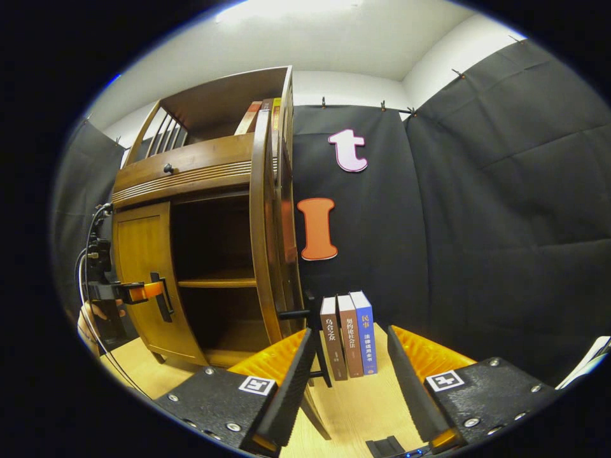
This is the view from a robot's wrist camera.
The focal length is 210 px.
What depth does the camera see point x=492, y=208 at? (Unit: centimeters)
49.0
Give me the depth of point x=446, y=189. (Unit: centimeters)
74.7
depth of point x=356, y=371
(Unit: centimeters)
42.1
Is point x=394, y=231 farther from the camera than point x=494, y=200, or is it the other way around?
point x=394, y=231
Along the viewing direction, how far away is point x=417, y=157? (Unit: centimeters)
94.7
